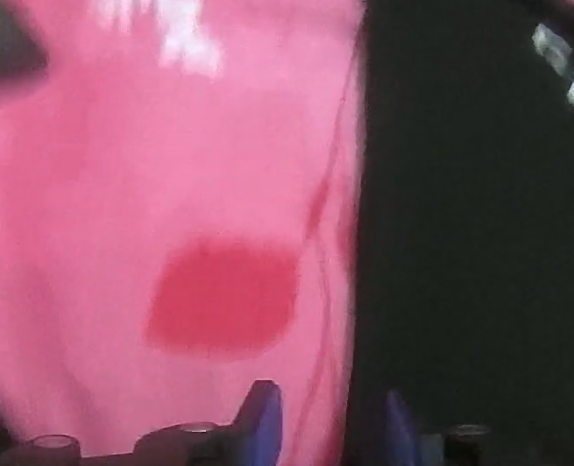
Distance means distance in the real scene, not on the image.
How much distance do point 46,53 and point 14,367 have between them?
0.132 metres

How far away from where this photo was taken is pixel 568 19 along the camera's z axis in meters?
0.486

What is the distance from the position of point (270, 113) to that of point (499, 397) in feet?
0.481

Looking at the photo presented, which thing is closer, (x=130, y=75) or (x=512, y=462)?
(x=512, y=462)

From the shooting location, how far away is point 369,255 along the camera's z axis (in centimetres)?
24.5

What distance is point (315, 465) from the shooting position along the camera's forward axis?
18.9cm

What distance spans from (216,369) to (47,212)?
73mm

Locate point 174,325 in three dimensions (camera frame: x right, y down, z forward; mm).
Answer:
(-34, 28, 198)

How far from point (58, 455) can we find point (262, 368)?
0.116 metres

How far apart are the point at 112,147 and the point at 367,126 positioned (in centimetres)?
11.8

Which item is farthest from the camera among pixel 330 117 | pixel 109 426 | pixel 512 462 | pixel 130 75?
pixel 330 117

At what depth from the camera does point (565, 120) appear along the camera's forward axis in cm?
38.4

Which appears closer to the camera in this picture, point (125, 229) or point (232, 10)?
point (125, 229)

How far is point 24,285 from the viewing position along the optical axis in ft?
0.606

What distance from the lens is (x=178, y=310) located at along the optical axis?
0.660ft

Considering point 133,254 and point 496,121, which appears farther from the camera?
point 496,121

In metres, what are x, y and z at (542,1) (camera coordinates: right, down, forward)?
(0.204, -0.189, 0.481)

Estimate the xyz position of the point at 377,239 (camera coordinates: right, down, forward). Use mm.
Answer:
(34, 2, 251)

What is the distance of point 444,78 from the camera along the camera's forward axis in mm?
351

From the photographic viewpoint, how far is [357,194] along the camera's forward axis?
0.867 feet

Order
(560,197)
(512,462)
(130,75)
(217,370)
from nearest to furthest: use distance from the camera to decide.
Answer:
1. (512,462)
2. (217,370)
3. (130,75)
4. (560,197)

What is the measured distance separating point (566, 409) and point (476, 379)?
4.6 cm

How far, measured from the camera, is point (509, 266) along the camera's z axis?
27.4 cm
